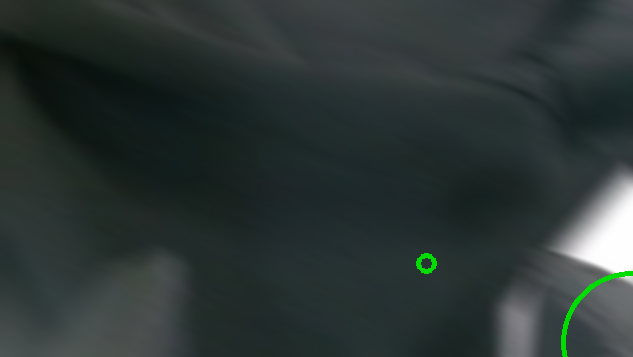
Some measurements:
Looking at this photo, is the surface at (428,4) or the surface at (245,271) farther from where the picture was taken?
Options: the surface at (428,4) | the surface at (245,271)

the surface at (428,4)

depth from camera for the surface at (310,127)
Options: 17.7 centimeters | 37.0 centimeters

17.7 centimeters

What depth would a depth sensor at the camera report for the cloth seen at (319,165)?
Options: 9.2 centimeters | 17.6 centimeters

17.6 centimeters

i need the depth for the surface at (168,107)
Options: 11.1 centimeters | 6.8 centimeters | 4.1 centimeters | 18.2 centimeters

18.2 centimeters

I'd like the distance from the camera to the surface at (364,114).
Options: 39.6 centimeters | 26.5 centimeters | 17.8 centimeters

17.8 centimeters

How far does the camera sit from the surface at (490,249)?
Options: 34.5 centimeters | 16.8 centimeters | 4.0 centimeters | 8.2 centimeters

16.8 centimeters

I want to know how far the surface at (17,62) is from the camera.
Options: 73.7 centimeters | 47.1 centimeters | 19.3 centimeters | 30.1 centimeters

19.3 centimeters

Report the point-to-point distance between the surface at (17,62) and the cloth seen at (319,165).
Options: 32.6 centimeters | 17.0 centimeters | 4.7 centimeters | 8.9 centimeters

8.9 centimeters

